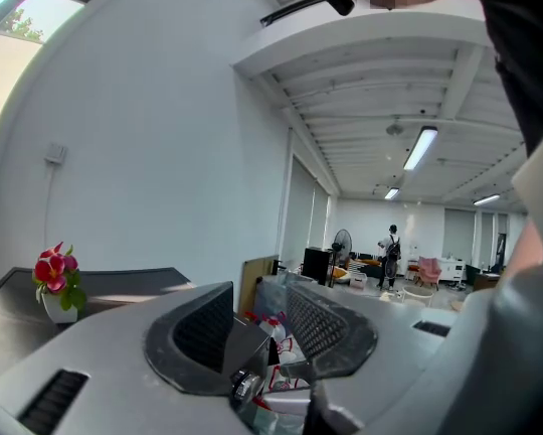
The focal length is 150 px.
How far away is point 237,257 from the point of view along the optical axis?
1307 mm

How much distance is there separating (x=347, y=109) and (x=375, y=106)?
1.197ft

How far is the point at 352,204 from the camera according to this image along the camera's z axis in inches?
205.48

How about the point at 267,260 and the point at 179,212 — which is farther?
the point at 267,260

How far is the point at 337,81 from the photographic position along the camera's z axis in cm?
121.9

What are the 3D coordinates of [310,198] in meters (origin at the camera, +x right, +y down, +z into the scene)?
(0.899, -0.427, 3.446)

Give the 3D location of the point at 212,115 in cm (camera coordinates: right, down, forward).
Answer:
(-41.3, -73.2, 90.0)

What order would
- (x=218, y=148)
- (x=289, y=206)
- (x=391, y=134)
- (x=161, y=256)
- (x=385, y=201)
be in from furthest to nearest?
(x=385, y=201) → (x=289, y=206) → (x=391, y=134) → (x=218, y=148) → (x=161, y=256)

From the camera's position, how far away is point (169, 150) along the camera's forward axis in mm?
701

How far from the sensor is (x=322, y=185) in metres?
4.184

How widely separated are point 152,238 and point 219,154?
2.371 ft

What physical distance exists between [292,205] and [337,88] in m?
1.819

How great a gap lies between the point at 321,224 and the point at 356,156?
2292 millimetres

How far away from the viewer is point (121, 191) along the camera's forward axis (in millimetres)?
520

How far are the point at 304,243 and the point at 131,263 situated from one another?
3.174 metres

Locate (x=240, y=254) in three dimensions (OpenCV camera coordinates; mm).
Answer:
(-276, 337, 1339)

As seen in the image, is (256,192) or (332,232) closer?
(256,192)

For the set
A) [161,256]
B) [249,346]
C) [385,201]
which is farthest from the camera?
[385,201]

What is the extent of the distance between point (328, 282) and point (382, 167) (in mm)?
2818

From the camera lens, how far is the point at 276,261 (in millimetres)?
1773

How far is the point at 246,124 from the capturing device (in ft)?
3.974

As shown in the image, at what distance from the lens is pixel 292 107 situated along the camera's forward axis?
1.690 m

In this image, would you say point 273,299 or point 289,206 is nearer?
point 273,299
